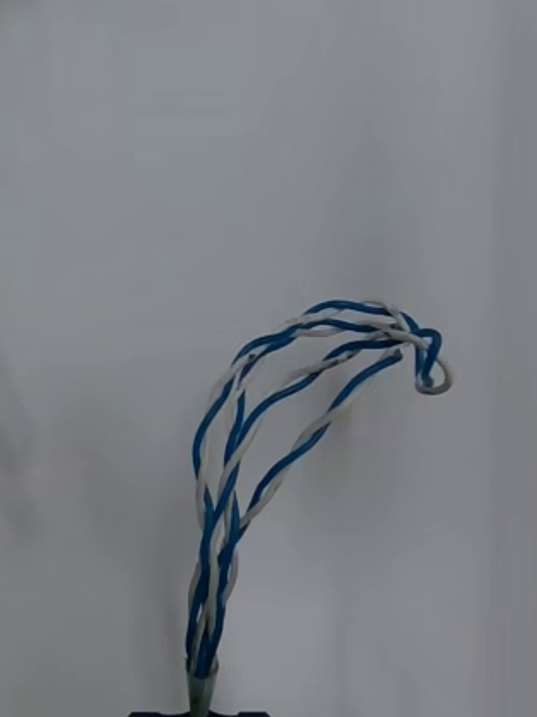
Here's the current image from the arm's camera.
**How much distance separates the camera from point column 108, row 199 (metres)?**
0.123

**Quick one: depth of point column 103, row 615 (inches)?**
5.1

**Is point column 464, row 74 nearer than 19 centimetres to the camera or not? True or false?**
True.

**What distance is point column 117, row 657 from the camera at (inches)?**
5.2

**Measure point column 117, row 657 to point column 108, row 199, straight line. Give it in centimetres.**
9.0

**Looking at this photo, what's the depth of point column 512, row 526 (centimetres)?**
13.4

